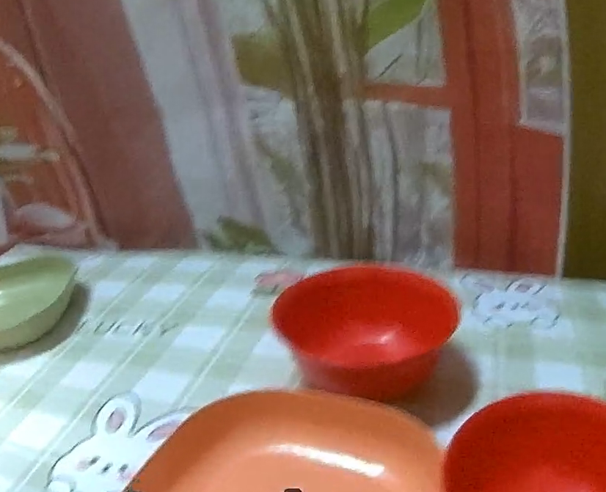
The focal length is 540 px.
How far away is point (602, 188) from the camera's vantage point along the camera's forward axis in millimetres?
470

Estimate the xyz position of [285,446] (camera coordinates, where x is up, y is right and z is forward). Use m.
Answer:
(-0.109, -0.008, 0.287)

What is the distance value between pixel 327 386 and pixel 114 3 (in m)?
0.418

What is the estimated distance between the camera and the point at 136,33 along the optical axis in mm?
504

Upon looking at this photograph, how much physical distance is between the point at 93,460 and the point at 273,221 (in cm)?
34.5

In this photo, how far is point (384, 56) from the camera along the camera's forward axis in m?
0.471

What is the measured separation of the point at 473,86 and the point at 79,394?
414mm

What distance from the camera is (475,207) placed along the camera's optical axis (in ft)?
1.672

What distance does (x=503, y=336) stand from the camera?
38.6 centimetres

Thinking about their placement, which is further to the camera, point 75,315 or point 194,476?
point 75,315

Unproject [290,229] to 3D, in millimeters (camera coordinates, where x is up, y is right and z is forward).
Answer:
(18, -13, 589)

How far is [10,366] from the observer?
0.399 meters

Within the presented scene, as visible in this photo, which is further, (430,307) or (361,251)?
(361,251)

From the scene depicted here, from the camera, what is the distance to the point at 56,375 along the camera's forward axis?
1.256 feet

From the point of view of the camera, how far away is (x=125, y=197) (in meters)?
0.617

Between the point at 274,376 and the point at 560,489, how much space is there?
200 mm

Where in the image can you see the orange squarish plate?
[287,478]

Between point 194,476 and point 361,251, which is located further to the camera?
point 361,251
